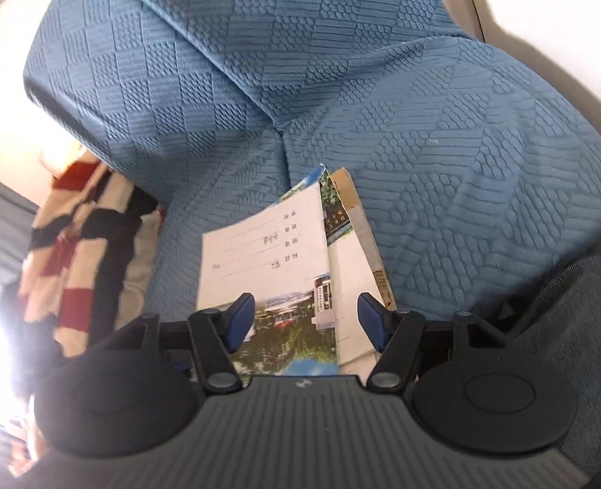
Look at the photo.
Tell me which of point [480, 112] and point [400, 94] sits nearer to the lens. Reply in plain English. Going with point [480, 112].
Tell me which of point [454, 342] and point [320, 134] sits nearer to the lens. Reply in plain English. Going with point [454, 342].
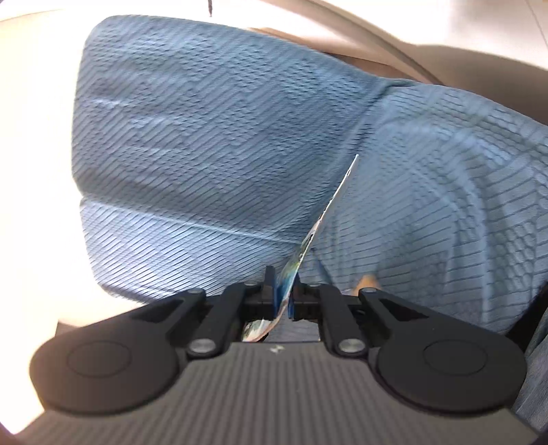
Tell me which of point [112, 122] and point [348, 201] sits nearer to the lens. Reply in plain English. Going with point [112, 122].
Tell me which of point [177, 276] and point [191, 294] sits nearer to the lens. Reply in plain English. Going with point [191, 294].
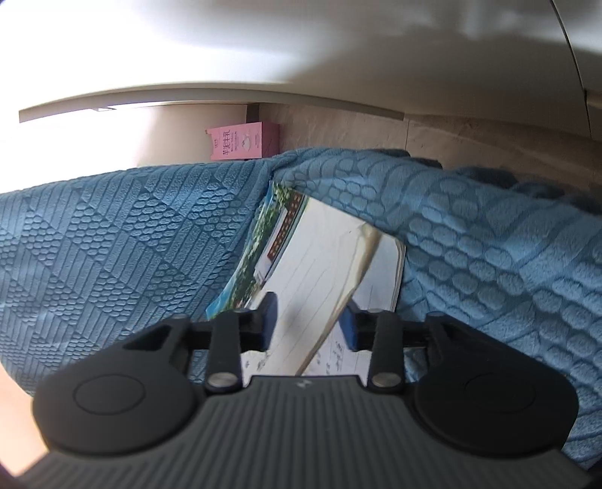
Tell me which of point [253, 32] and point [529, 269] sits nearer to the lens. Reply in plain English. Going with point [529, 269].
Tell me which of point [146, 363] and point [194, 249] sits nearer to the lens. Reply in plain English. Going with point [146, 363].
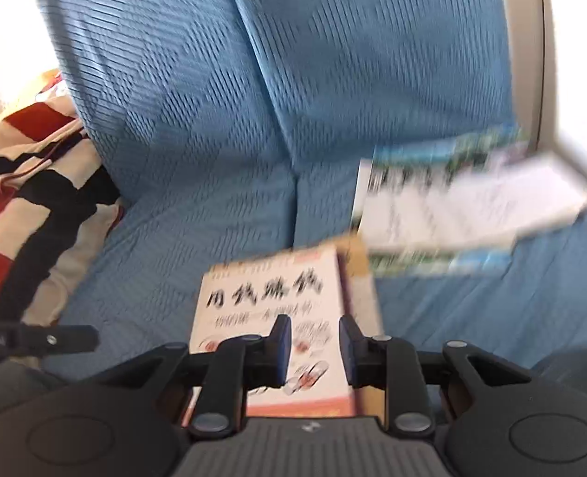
Tell me which of point [267, 20] and point [265, 107] sits nearer to the lens. Reply in plain English. Going with point [267, 20].
Tell me which of point [511, 322] and point [531, 470] sits nearer to the lens. Reply in plain English. Going with point [531, 470].
